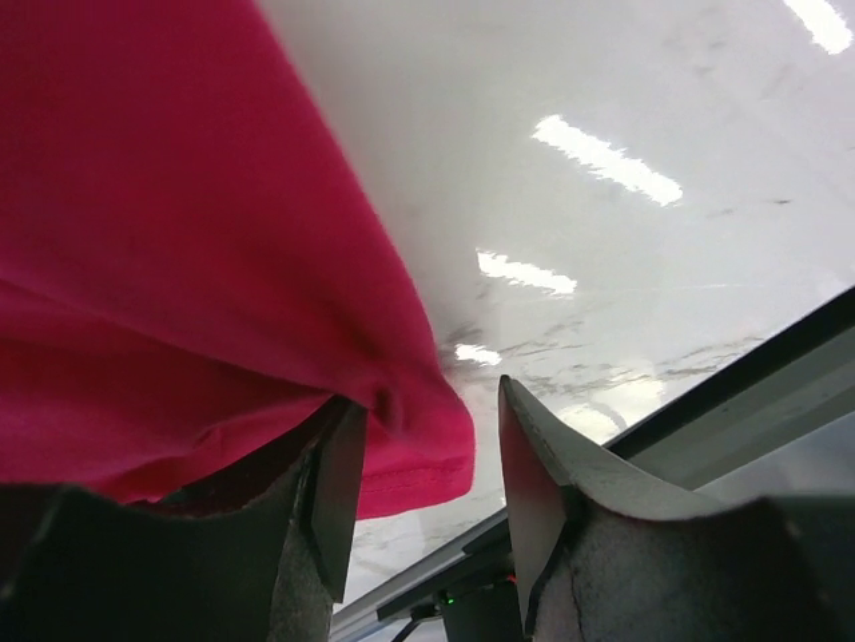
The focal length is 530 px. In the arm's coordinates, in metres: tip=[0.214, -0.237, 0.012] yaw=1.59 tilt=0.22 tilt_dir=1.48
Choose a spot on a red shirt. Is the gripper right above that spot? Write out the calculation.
Red shirt: pixel (201, 242)
Where the gripper would land: (429, 388)
Gap right in the image ≈ -0.041 m
Gap up in the image ≈ 0.065 m
Image right, in the arm's axes = (cos(yaw), sin(yaw)) = (cos(1.59), sin(1.59)) = (-0.019, 1.000)
Image up, in the arm's axes = (-sin(yaw), cos(yaw)) = (-1.000, -0.019)
Move = gap right × image right + gap up × image up = -0.041 × (-0.019, 1.000) + 0.065 × (-1.000, -0.019) = (-0.064, -0.042) m
Target = tip + move = (0.214, -0.237) + (-0.064, -0.042) = (0.150, -0.279) m
Distance to move = √((-0.064)² + (-0.042)²) = 0.077 m
Lined up (within 0.02 m)? 0.077 ≥ 0.02, so no
